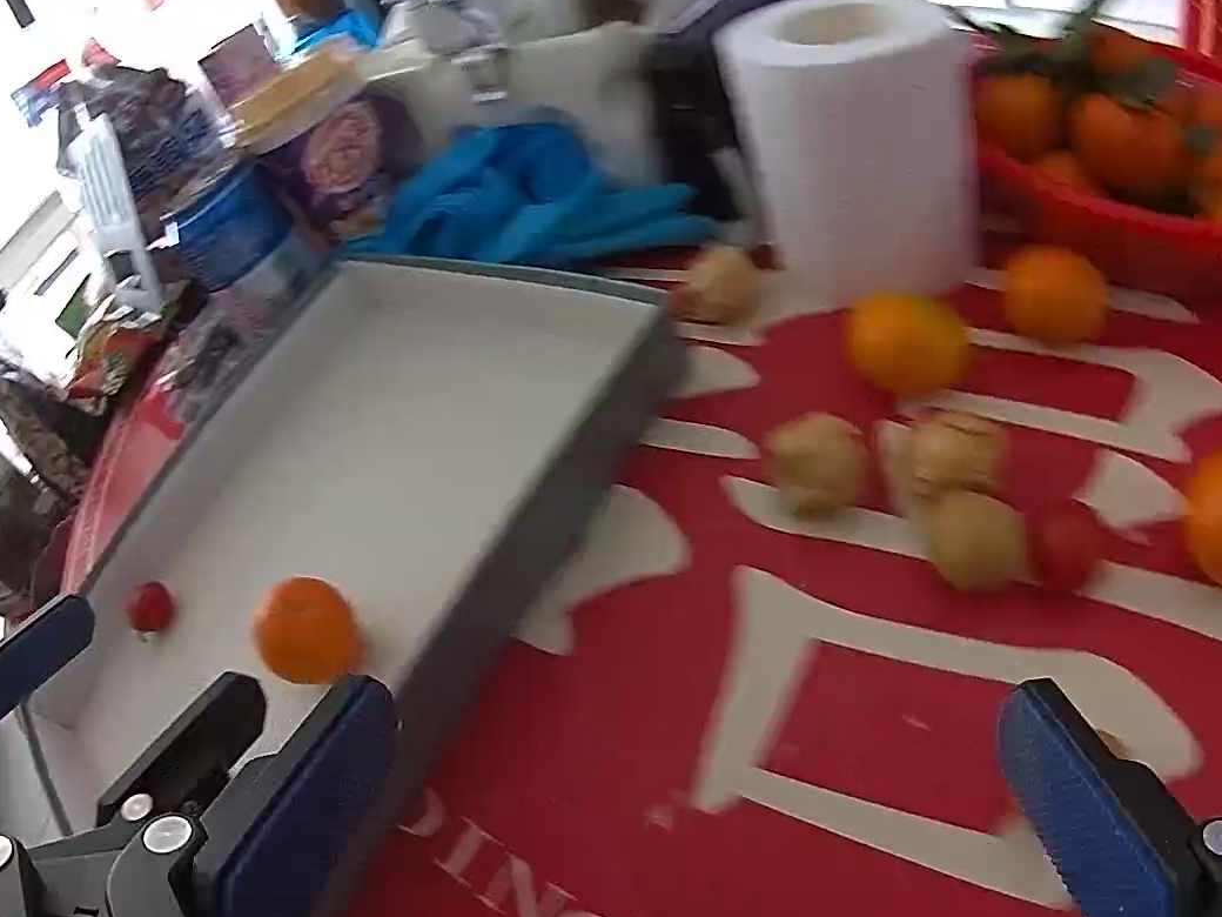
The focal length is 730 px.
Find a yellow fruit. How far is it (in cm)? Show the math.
Location: (911, 350)
Edge pixels: (901, 397), (913, 296)
Apparent size = √((913 - 901)² + (397 - 296)²) = 102 px
Real size ≈ 3.1 cm
Depth = focal length · real size / apparent size = 730 · 3.1 / 102 = 22.2 cm
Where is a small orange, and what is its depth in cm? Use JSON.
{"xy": [310, 642], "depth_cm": 19.6}
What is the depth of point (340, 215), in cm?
32.8
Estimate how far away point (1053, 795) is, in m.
0.086
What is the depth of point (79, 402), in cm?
39.8
